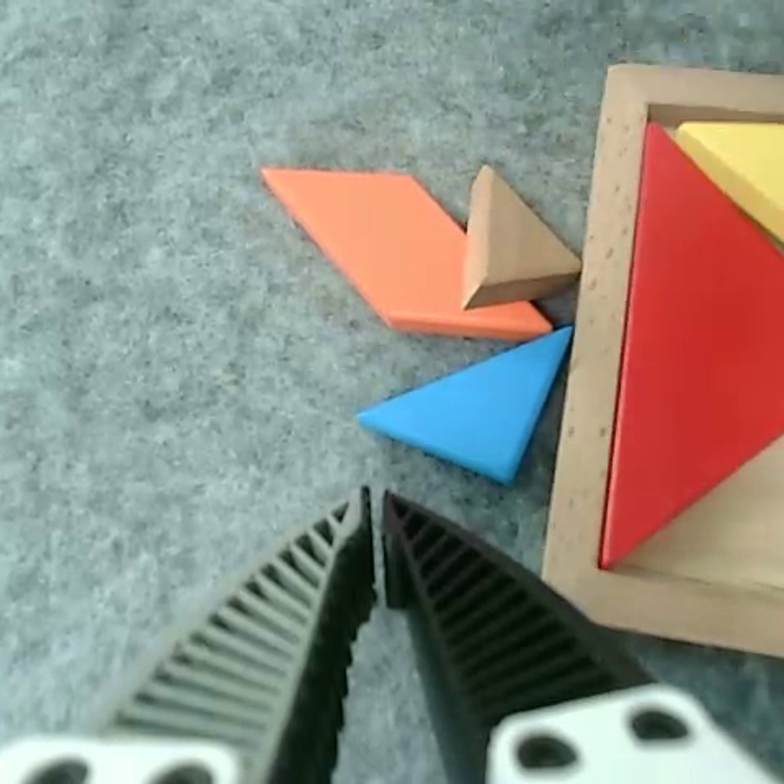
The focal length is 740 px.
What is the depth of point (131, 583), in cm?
15.4
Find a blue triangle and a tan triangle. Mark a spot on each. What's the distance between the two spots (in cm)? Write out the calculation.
Blue triangle: pixel (476, 409), depth ≈ 14.8 cm
Tan triangle: pixel (508, 252), depth ≈ 15.1 cm
Gap across the image ≈ 3.3 cm
Depth gap = 15.1 - 14.8 = 0.3 cm
Total distance = √(gap across the image² + depth gap²) = √(3.3² + 0.3²) = 3.3 cm
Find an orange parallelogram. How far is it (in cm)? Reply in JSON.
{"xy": [386, 245], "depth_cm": 15.9}
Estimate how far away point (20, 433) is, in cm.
16.5
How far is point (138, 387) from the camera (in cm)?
16.5
